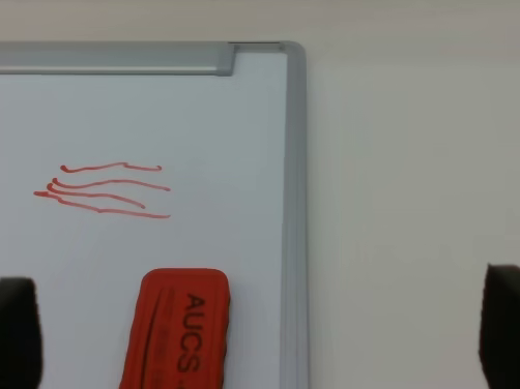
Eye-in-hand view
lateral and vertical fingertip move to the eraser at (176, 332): Left: 1.4 inches, down: 7.1 inches
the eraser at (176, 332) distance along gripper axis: 8.4 inches
